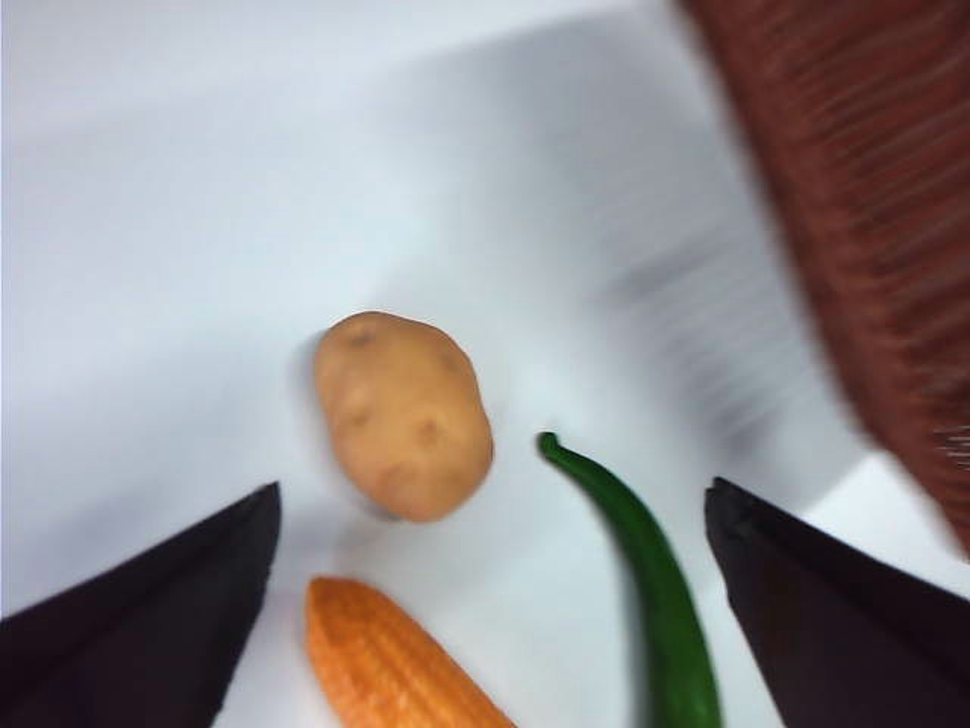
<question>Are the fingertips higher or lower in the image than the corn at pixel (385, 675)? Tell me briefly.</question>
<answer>In the image, the fingertips appear higher than the corn at pixel (385, 675).</answer>
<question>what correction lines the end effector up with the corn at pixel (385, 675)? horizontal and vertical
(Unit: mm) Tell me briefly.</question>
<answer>It needs 37 millimeters left and 107 millimeters down.</answer>
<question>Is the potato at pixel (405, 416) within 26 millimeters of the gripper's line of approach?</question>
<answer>No</answer>
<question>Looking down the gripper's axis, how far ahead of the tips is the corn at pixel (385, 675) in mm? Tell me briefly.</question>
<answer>65 millimeters or so.</answer>
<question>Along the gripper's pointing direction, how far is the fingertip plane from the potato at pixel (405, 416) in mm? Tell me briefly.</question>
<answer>I'd say 123 millimeters.</answer>
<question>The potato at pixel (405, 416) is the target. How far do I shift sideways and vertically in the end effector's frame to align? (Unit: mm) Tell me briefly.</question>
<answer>Move 35 millimeters left and 38 millimeters down.</answer>
